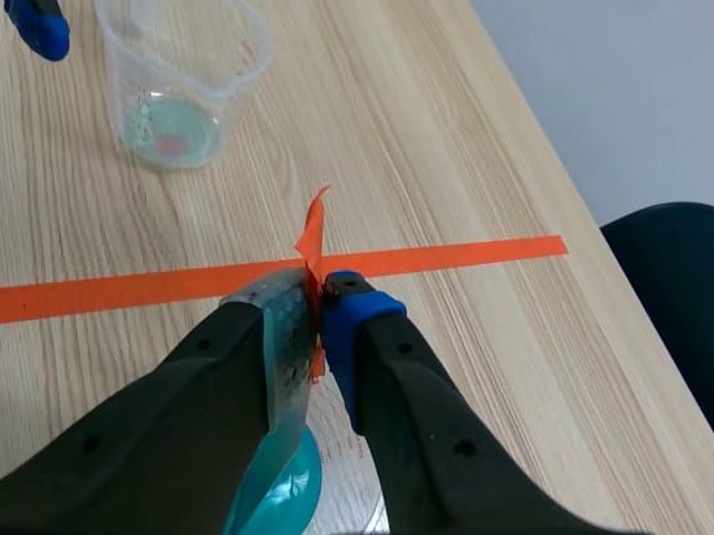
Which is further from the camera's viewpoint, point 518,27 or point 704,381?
point 518,27

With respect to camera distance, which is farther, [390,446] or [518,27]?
[518,27]

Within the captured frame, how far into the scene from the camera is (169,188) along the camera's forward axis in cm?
32.4

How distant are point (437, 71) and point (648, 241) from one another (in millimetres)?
271

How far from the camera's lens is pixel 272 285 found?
0.117m

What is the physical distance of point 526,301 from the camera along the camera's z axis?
0.403m

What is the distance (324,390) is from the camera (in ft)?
0.972

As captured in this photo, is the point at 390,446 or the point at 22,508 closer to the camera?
the point at 22,508

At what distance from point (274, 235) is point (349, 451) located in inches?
5.73

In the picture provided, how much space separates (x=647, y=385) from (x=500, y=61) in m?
0.380

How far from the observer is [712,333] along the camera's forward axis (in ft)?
1.490

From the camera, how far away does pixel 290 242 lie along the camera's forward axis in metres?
0.340

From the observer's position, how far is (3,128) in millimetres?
301

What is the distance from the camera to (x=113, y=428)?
0.066 meters

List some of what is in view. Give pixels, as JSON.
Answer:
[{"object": "strip", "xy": [312, 241]}, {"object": "blue liquid", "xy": [271, 503]}]

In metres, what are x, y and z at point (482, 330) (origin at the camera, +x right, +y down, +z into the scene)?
(0.092, 0.047, 0.369)

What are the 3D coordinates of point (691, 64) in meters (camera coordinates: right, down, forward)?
(0.545, -0.332, 0.813)

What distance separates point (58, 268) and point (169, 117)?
10.1cm
